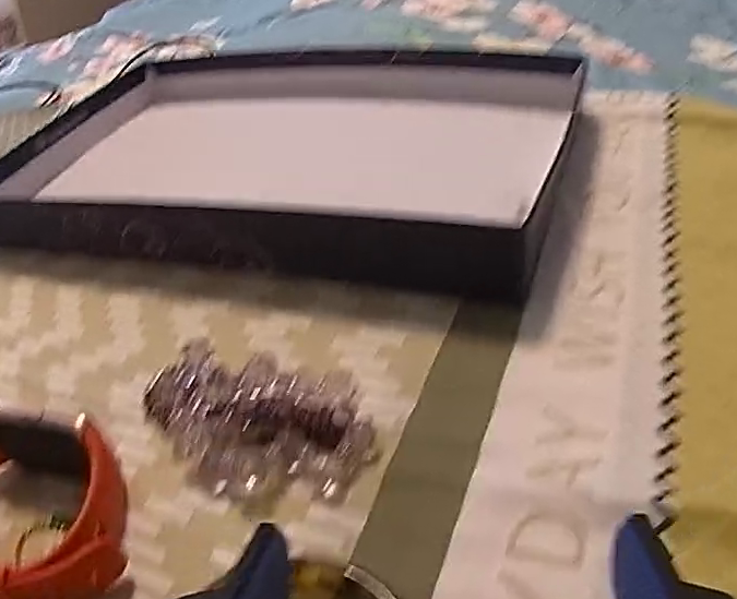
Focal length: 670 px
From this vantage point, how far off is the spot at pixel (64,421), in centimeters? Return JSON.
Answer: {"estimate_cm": 17.4}
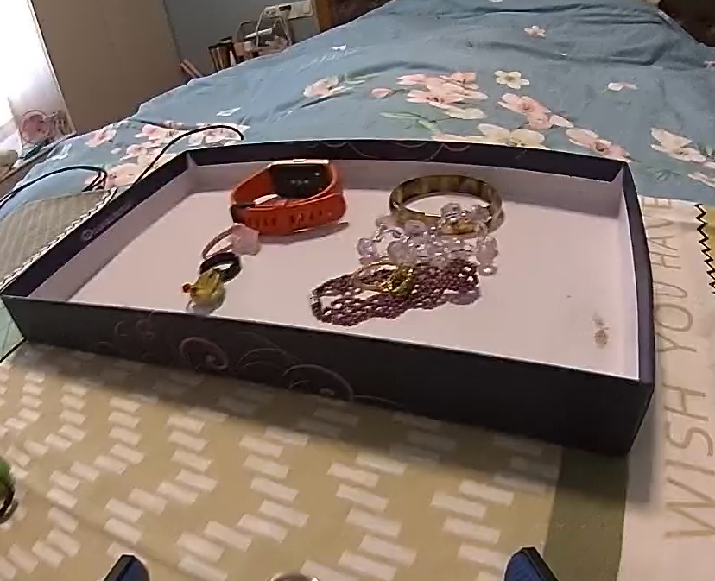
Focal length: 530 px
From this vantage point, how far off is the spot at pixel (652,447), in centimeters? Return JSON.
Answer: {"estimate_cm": 15.1}
